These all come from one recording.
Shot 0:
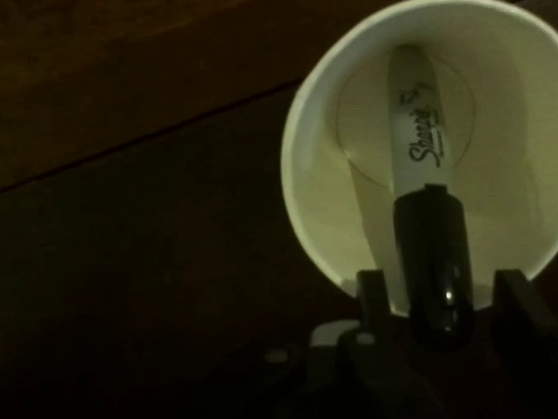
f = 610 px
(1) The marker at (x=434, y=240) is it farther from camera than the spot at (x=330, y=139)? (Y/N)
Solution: N
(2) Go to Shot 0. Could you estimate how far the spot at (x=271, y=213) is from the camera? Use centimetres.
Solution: ~29.0 cm
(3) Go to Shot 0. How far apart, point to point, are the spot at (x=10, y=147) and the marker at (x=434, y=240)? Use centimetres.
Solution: ~21.1 cm
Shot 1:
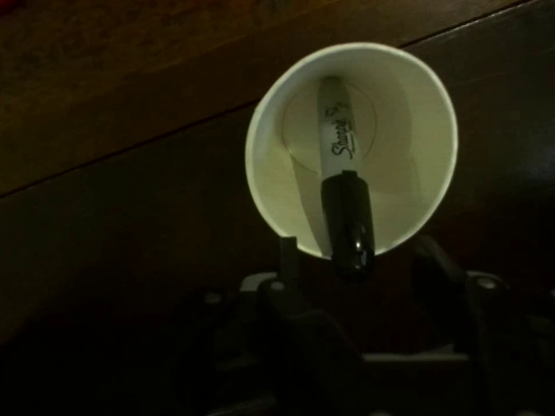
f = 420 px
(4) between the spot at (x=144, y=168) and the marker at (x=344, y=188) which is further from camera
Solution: the spot at (x=144, y=168)
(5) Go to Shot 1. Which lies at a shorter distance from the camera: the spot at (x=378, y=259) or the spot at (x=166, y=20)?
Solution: the spot at (x=166, y=20)
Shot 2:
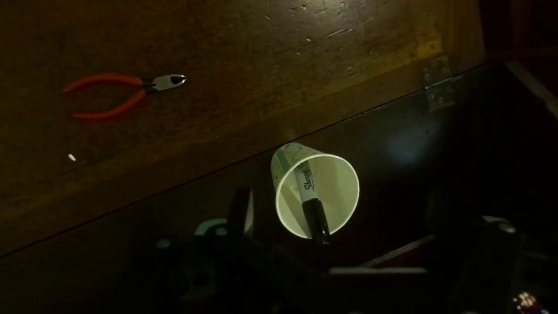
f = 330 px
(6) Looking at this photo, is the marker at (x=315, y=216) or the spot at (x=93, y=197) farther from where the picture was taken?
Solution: the spot at (x=93, y=197)
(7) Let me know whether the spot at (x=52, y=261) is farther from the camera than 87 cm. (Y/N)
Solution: N
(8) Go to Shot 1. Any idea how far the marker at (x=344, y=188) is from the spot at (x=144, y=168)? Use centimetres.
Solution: ~15.9 cm
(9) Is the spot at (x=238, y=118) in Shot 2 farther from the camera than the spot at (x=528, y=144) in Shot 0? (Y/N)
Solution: Y
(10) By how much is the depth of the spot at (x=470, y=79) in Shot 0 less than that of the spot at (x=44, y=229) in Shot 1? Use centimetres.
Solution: 6.1 cm
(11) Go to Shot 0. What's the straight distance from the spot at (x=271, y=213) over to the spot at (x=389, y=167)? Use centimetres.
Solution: ~6.0 cm
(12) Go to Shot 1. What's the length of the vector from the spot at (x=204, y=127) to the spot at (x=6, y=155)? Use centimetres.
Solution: ~13.8 cm
